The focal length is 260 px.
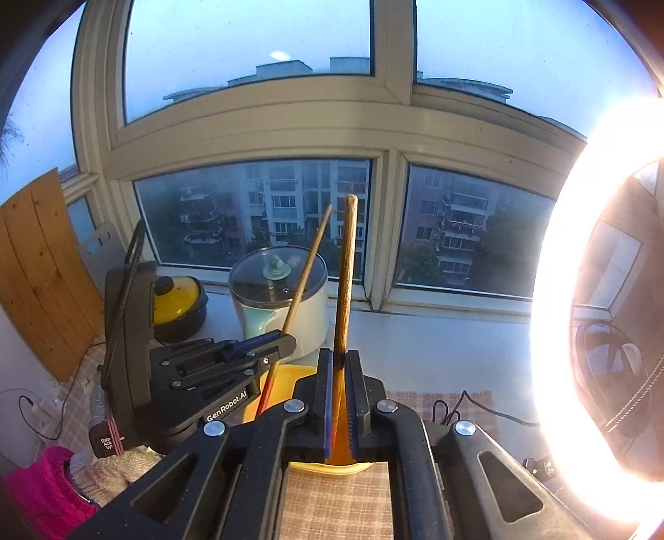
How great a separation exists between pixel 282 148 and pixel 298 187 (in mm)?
103

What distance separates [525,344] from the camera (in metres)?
0.458

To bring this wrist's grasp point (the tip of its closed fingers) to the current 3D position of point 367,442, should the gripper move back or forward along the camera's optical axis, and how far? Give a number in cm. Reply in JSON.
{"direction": "back", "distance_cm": 6.3}

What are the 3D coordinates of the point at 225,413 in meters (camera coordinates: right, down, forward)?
(-0.064, 0.074, 0.131)

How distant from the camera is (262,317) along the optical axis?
0.350 m

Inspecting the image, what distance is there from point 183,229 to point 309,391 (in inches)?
25.88

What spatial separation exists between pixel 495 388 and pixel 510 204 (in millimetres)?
364

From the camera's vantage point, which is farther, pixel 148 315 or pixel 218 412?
pixel 218 412

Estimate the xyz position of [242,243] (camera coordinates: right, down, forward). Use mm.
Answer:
(-220, -110, 585)

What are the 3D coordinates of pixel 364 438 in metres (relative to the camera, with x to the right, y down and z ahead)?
(0.009, 0.045, 0.068)

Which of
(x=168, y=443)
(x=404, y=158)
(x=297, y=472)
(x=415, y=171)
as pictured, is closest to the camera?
(x=168, y=443)

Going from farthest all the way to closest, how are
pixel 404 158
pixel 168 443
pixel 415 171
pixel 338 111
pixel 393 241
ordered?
pixel 393 241, pixel 415 171, pixel 404 158, pixel 338 111, pixel 168 443

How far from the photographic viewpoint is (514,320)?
20.52 inches

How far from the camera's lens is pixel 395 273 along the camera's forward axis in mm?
548

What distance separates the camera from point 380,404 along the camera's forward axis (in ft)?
0.258

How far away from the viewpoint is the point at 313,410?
0.078 m

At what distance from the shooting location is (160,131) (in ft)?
1.175

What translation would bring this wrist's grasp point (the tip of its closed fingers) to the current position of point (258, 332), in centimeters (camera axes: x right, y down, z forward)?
(-10.6, 2.4, 21.6)

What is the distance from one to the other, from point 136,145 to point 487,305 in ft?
2.977

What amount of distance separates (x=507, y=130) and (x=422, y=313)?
0.419m

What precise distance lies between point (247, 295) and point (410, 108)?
0.378 m

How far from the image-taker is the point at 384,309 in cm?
56.2

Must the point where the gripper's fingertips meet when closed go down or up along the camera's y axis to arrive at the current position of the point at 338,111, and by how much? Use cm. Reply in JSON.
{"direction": "up", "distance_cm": 30.7}

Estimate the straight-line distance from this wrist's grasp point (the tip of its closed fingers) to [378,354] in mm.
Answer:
360

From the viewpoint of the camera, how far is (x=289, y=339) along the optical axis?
0.215 meters

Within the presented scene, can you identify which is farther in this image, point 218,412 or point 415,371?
point 415,371
